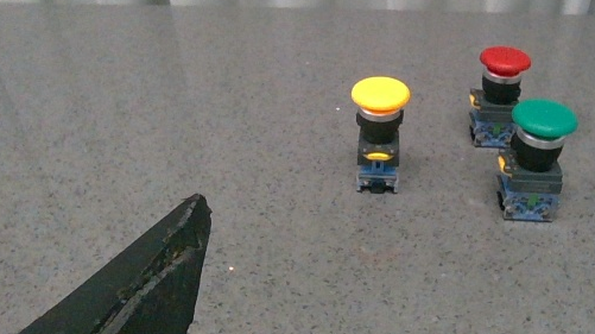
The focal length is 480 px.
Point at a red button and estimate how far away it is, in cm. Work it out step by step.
Pixel: (504, 60)
Endpoints: (481, 61), (530, 61)
Size in the image = 530 - 481 = 49 px
Actual size ≈ 3.5 cm
Distance from the camera = focal length × actual size / size in the image = 480 × 3.5 / 49 = 34.3 cm
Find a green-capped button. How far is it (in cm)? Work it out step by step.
Pixel: (543, 118)
Endpoints: (512, 115), (578, 122)
Size in the image = √((578 - 512)² + (122 - 115)²) = 66 px
Actual size ≈ 3.6 cm
Distance from the camera = focal length × actual size / size in the image = 480 × 3.6 / 66 = 26.2 cm
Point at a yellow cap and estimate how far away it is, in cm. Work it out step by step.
Pixel: (374, 94)
Endpoints: (352, 95), (410, 95)
Size in the image = 410 - 352 = 58 px
Actual size ≈ 3.8 cm
Distance from the camera = focal length × actual size / size in the image = 480 × 3.8 / 58 = 31.4 cm
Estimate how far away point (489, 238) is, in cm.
29.3
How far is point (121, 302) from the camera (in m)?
0.068
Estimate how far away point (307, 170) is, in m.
0.351
